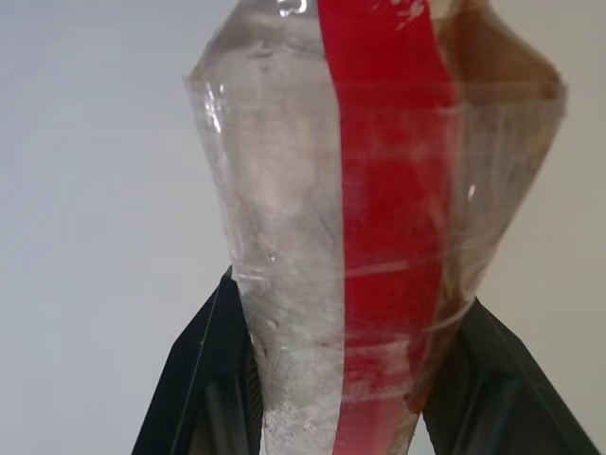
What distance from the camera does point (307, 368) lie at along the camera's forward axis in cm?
6.7

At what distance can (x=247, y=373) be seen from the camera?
6.5 centimetres

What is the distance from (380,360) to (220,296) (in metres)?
0.03

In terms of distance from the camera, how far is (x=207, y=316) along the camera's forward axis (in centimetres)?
7.0

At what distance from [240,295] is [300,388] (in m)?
0.02

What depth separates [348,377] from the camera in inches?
2.61

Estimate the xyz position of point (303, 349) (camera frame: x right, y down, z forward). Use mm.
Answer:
(0, 22, 66)

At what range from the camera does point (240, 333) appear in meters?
0.06

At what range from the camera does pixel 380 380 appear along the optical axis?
2.59 inches

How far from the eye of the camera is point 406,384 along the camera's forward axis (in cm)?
6.6

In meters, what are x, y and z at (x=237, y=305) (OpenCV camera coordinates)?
(-0.012, 0.014, 0.066)

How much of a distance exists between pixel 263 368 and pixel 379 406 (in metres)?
0.02

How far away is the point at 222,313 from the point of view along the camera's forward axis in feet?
0.22

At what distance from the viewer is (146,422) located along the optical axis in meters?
0.06

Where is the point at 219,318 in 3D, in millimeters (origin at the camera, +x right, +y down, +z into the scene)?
(-15, 16, 67)
